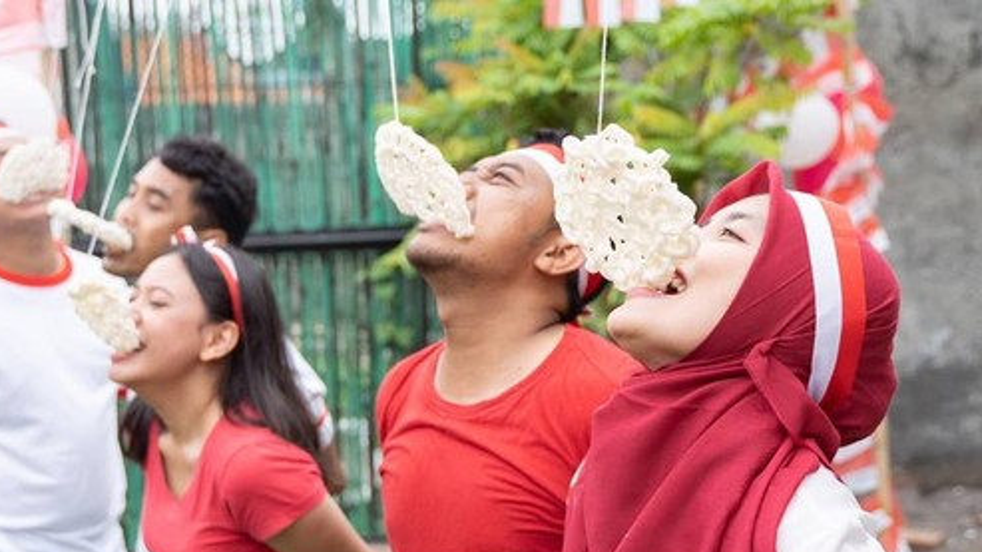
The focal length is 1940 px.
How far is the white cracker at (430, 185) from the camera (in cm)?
349.6
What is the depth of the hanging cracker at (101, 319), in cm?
425.0
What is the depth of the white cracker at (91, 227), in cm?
496.9
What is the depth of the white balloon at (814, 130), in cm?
660.2
